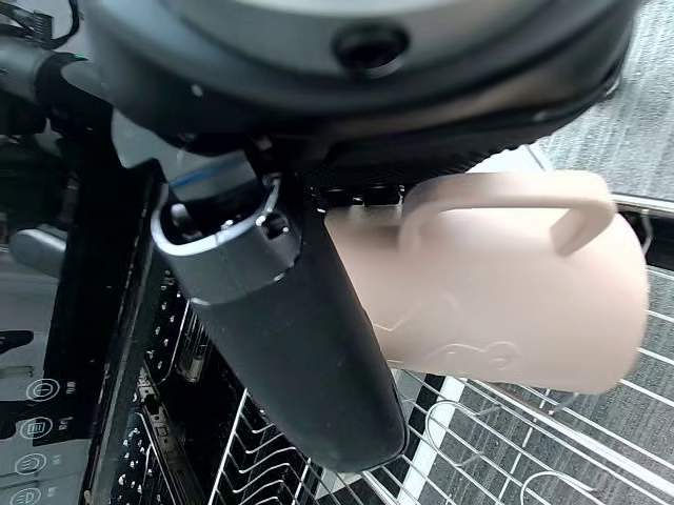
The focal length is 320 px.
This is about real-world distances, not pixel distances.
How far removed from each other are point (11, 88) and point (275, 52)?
0.137 metres

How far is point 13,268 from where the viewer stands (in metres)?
0.130

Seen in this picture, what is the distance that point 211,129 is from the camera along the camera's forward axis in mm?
49

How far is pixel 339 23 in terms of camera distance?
0.039 meters

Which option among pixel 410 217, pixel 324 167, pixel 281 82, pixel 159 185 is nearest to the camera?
pixel 281 82

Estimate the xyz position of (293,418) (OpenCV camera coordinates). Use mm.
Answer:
(-9, 33, 68)

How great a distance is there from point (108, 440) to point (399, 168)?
0.745ft

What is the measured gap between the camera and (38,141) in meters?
0.124

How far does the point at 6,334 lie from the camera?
0.137 m

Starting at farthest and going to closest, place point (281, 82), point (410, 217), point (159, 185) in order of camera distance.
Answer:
point (159, 185) > point (410, 217) > point (281, 82)

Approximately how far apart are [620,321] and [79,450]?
0.873ft

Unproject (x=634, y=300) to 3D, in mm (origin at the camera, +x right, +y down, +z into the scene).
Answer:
(96, 12, 102)

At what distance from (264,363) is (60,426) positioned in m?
0.184

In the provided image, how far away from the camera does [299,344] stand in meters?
0.060

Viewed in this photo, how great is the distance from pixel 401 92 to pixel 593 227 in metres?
0.080

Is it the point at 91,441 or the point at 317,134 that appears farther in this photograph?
the point at 91,441

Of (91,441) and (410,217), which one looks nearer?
(410,217)

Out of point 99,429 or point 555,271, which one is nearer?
point 555,271

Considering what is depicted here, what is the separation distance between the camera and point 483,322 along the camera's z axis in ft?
0.356

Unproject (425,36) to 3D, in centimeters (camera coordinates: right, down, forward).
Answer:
(1.2, -3.0, 4.1)

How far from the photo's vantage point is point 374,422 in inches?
3.04

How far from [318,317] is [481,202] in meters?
0.054

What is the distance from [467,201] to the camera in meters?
0.083
